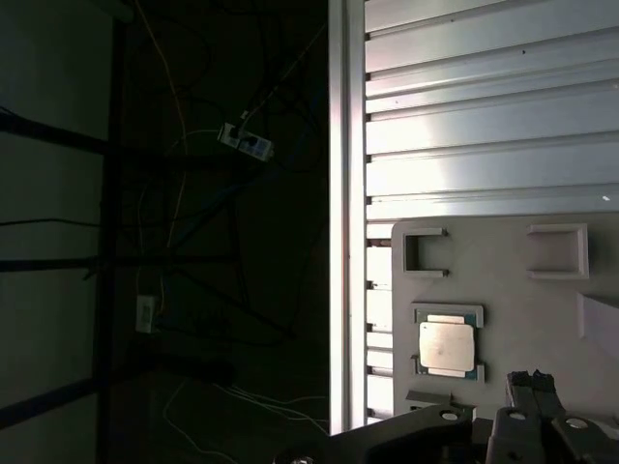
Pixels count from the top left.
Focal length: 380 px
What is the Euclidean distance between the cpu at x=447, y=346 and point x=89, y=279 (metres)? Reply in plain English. The cpu at x=447, y=346 and point x=89, y=279 are 1.494 meters apart.
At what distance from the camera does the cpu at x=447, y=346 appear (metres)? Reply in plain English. The cpu at x=447, y=346 lies at roughly 0.299 meters from the camera.
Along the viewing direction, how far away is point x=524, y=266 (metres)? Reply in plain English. Relative to the camera, point x=524, y=266 sits at a depth of 0.288 meters.
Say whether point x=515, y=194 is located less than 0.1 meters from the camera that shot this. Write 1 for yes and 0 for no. 0
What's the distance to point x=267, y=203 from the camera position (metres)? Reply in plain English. The camera is separated from point x=267, y=203 by 1.296 meters.
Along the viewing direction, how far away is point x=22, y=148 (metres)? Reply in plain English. Seen from the camera, point x=22, y=148 lies at a depth of 1.283 meters.
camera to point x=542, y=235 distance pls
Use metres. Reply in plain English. The depth of point x=542, y=235 is 0.285 meters.
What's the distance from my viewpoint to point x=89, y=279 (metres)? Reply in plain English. Measured from the camera, point x=89, y=279 is 1.456 meters away.
